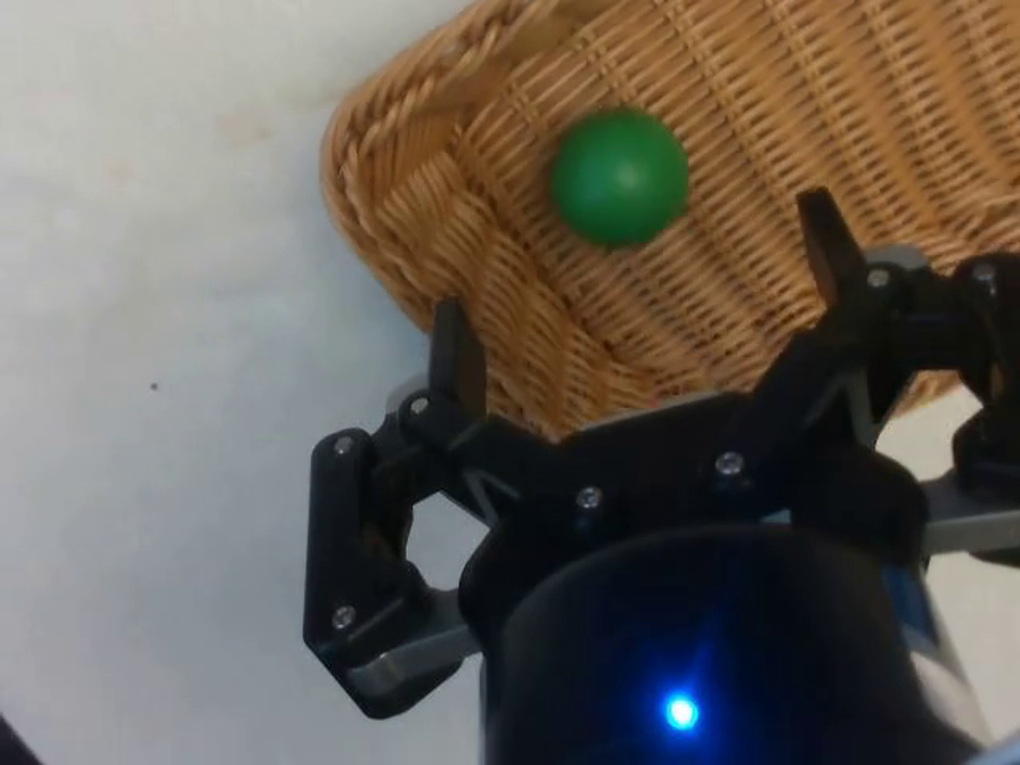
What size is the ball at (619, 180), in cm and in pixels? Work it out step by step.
True size ≈ 4.4 cm
Endpoints: (619, 109), (619, 247)
Size in pixels = 247 − 109 = 138 px
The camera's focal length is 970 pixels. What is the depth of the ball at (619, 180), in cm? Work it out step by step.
Distance from the camera = focal length × true size / size in pixels = 970 × 4.4 / 138 = 30.9 cm
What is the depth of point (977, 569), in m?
0.440
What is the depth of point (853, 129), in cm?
32.2
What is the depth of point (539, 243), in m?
0.345
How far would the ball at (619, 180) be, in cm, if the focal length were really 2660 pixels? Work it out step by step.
Distance from the camera = focal length × true size / size in pixels = 2660 × 4.4 / 138 = 84.8 cm
